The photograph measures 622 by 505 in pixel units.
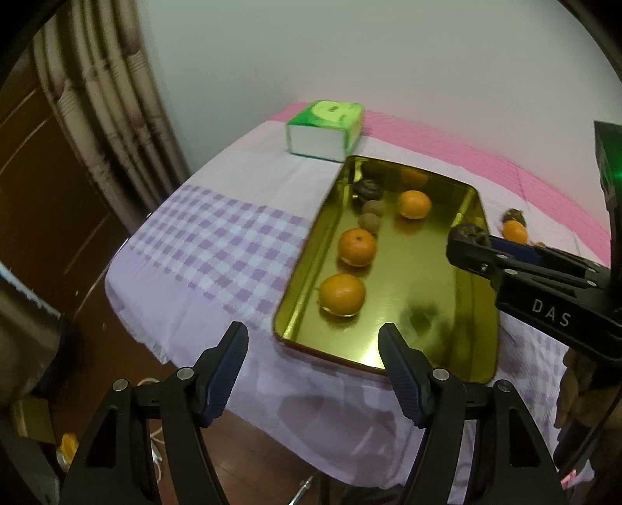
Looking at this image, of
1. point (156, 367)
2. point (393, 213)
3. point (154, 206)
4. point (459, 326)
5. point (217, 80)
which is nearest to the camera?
point (459, 326)

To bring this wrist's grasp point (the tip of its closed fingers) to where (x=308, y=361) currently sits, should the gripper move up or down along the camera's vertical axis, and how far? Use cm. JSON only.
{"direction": "down", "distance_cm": 4.6}

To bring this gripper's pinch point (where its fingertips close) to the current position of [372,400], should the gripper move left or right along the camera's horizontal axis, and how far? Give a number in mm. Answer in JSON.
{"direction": "right", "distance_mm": 49}

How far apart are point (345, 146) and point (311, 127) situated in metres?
0.058

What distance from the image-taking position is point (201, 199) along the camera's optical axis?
30.9 cm

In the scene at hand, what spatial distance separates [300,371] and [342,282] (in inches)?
3.15

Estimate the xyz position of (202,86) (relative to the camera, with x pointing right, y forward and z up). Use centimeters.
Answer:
(-36.9, 58.6, 59.7)

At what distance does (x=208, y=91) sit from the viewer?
0.597 metres

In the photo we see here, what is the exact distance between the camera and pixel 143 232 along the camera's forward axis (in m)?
0.286

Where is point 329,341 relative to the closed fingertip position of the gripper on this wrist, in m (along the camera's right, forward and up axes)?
(0.016, 0.066, -0.033)

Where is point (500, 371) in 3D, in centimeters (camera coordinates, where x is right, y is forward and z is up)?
(18.1, 15.7, -10.4)

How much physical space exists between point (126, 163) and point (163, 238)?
781 millimetres

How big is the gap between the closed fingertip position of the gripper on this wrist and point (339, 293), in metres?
0.062

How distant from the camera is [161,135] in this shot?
782 mm

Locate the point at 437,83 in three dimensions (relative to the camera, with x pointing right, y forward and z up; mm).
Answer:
(261, 340, 373)

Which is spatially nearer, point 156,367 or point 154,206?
point 156,367

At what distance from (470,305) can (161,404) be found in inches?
10.16

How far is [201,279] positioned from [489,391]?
0.250 m

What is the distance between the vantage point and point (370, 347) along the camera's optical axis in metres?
0.192

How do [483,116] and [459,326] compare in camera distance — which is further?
[483,116]

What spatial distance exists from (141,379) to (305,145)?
902mm

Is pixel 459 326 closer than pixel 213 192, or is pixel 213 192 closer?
pixel 459 326

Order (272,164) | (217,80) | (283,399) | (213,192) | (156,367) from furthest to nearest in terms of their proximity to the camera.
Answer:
1. (156,367)
2. (217,80)
3. (272,164)
4. (213,192)
5. (283,399)

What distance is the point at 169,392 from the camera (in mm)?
60

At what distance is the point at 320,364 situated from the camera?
184 millimetres

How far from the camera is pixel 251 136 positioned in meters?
0.415

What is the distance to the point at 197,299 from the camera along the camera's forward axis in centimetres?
21.8
